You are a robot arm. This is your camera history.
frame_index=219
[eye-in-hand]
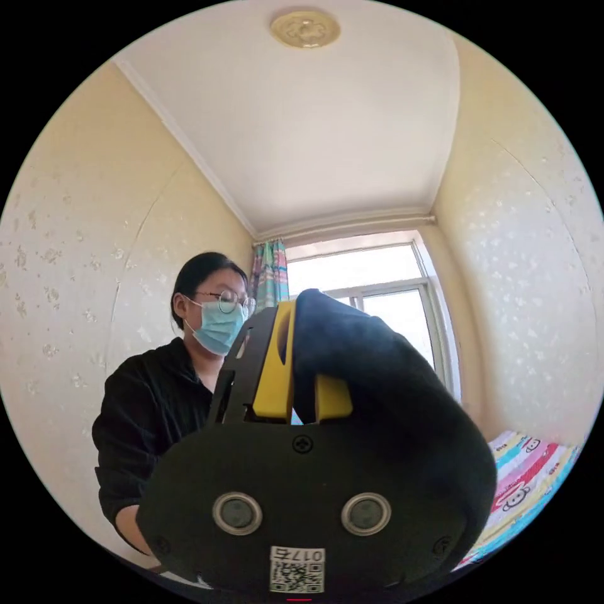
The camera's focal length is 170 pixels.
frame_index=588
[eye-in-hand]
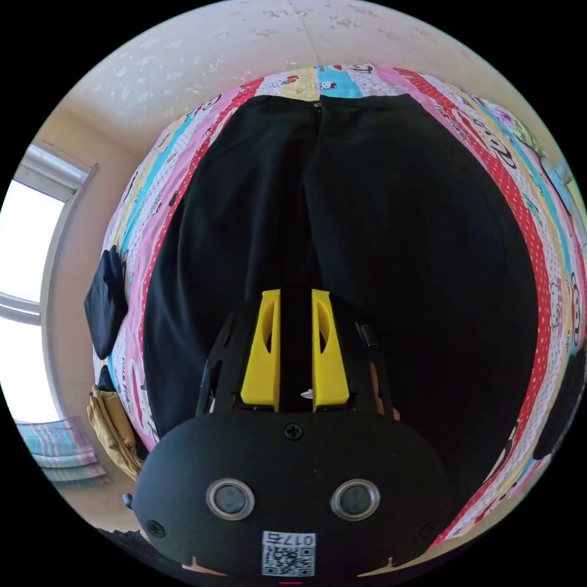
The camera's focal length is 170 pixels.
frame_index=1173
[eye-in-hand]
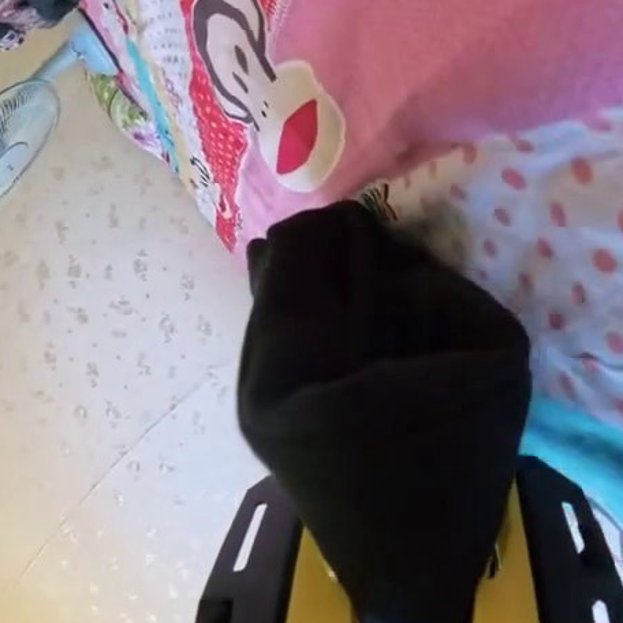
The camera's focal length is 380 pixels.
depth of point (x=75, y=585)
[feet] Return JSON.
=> {"estimate_ft": 4}
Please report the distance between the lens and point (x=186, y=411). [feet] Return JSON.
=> {"estimate_ft": 4}
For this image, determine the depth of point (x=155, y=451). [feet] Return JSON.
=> {"estimate_ft": 4}
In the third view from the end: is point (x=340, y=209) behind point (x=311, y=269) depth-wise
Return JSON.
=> {"estimate": false}
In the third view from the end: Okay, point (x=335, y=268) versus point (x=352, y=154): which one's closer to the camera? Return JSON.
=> {"estimate": "point (x=352, y=154)"}
